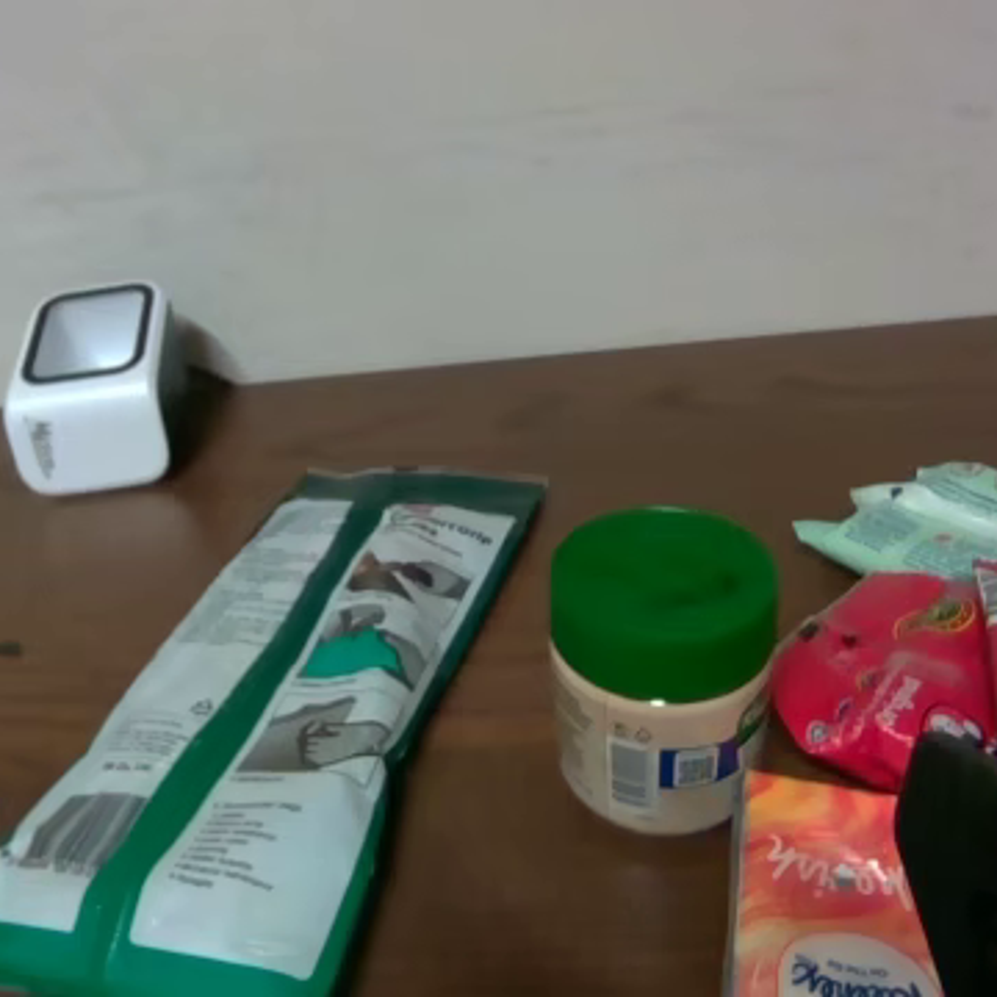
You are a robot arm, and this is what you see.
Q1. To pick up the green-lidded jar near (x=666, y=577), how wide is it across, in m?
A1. I'd put it at 0.058 m.

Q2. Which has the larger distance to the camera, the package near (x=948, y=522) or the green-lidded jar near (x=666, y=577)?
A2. The package is farther.

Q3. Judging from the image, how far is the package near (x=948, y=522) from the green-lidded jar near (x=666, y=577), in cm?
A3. Straight line: 17.5 cm.

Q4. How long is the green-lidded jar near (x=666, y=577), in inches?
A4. I'd say 3.9 in.

